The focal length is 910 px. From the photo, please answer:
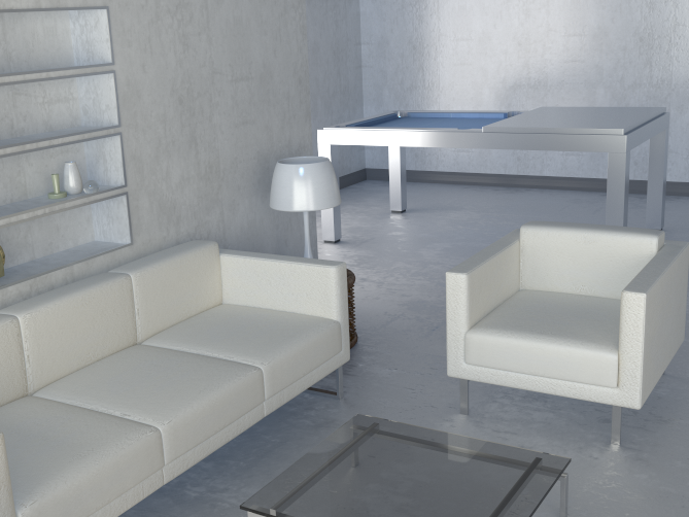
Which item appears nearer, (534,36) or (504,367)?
(504,367)

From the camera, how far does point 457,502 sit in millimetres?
2697

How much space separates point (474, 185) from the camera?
850 cm

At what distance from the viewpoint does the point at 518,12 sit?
26.1 feet

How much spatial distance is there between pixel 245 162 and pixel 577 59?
425cm

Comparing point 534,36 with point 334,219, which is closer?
point 334,219

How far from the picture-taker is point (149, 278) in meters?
3.63

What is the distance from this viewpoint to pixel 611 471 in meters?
3.24

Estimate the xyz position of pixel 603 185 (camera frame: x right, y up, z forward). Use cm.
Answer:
(220, 62, 795)

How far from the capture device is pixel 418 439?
310 cm

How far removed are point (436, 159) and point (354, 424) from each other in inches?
225

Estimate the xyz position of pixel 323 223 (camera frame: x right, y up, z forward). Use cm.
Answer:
(-15, 25, 658)

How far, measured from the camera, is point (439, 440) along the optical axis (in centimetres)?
309

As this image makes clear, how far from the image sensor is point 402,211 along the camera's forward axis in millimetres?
7503

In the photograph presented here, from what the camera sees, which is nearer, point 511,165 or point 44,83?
point 44,83

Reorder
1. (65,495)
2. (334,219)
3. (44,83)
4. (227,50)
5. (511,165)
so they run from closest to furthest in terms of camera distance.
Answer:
(65,495)
(44,83)
(227,50)
(334,219)
(511,165)

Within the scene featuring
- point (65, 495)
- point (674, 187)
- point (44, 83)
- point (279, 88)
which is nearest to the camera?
point (65, 495)

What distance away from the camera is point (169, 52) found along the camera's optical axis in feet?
13.0

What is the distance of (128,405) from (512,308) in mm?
1645

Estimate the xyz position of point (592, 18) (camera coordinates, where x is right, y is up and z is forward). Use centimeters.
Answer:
(203, 197, 767)

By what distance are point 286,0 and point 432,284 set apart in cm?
187

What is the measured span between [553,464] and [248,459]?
1.13 metres

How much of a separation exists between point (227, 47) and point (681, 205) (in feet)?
14.5
